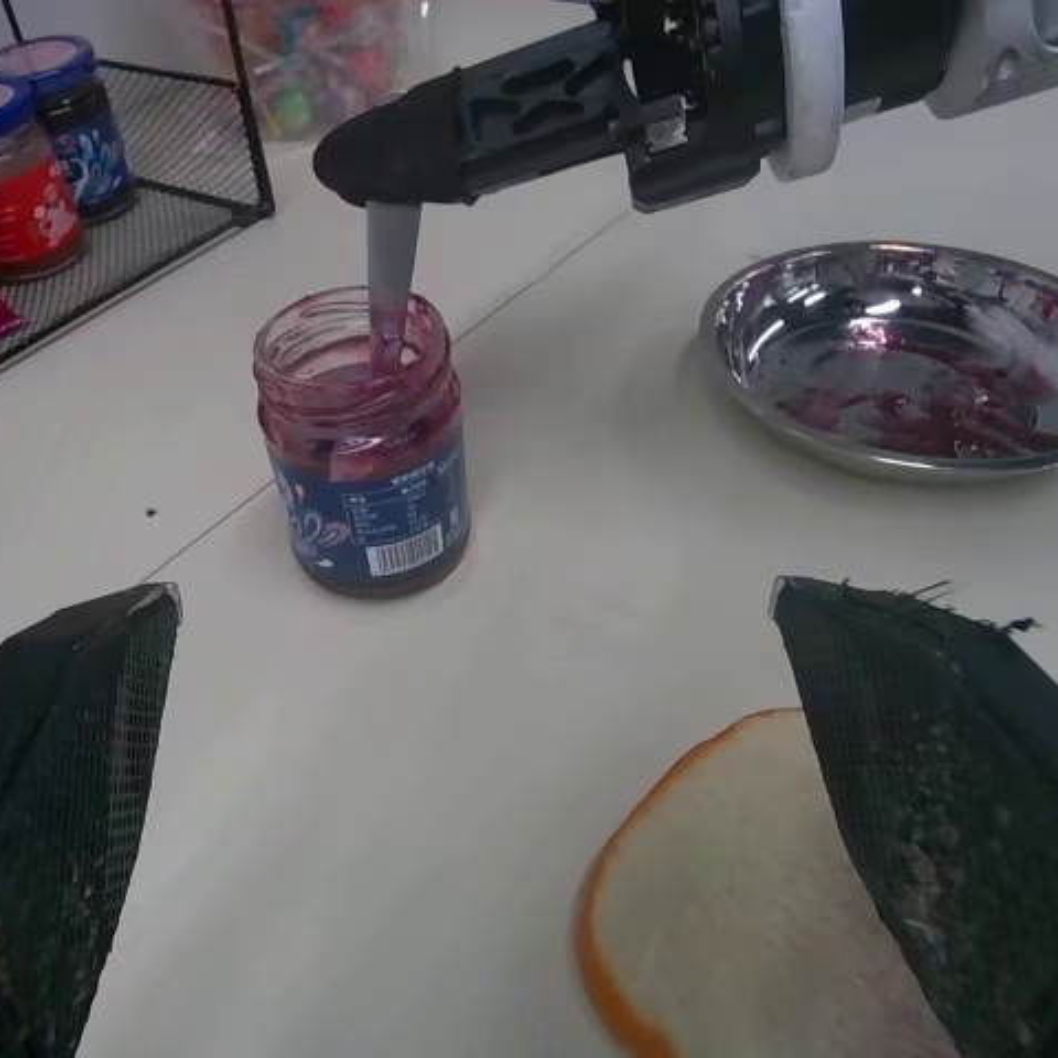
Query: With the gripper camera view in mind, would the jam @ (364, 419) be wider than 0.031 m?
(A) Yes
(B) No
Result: (A)
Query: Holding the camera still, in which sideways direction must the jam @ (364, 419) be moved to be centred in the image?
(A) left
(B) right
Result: (B)
